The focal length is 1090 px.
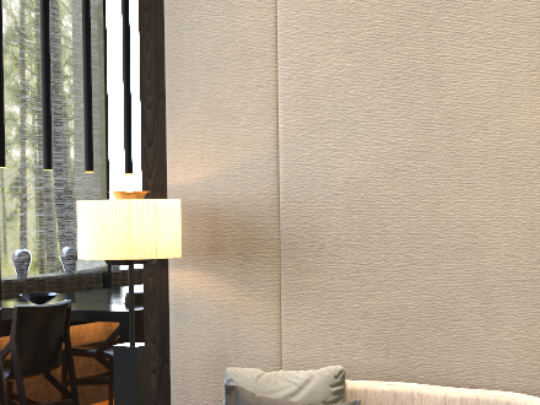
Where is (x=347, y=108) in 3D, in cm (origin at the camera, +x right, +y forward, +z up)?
(27, 386, 33)

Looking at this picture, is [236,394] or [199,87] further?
[199,87]

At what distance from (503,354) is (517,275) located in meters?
0.26

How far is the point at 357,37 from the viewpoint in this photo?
151 inches

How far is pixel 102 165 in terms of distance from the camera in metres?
9.60

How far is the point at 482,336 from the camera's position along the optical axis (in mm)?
3645

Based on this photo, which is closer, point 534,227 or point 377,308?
point 534,227

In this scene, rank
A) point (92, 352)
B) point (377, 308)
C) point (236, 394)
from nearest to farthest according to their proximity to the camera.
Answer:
point (236, 394), point (377, 308), point (92, 352)

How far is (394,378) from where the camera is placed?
378cm

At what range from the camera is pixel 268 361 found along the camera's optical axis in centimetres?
399

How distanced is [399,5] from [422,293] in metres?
0.99

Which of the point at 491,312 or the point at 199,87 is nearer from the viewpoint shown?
the point at 491,312

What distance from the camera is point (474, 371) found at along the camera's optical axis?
3656 mm

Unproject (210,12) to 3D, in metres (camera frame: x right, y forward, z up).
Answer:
(-0.22, 4.11, 0.71)

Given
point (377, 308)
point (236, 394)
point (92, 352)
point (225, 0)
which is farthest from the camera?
point (92, 352)

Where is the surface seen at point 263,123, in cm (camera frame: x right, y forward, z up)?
(-3, 401, 29)

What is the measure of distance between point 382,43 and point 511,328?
106 centimetres

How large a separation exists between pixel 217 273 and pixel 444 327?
893 mm

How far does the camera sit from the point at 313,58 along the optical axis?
12.9 ft

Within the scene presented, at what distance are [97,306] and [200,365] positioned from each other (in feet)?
6.96

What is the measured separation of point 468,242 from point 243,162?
894 mm

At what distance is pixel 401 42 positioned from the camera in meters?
3.78

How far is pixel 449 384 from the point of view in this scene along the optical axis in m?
3.69
